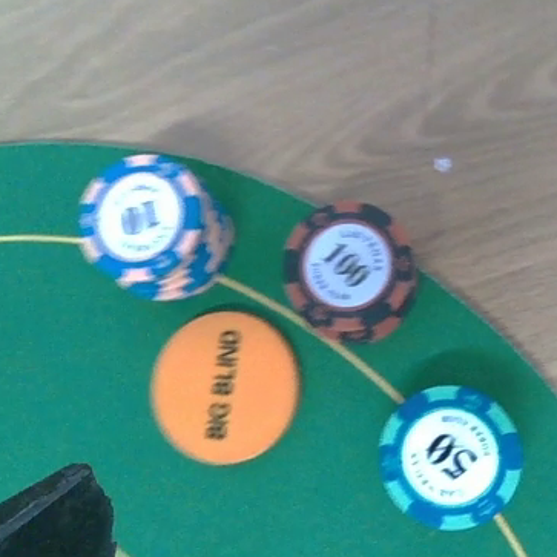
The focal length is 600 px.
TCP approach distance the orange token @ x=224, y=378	8.9 centimetres
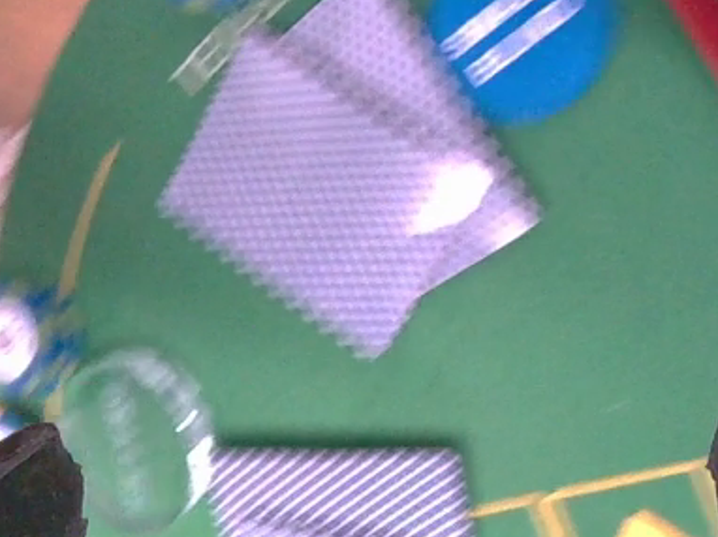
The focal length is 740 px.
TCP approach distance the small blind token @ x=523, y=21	11.8 centimetres
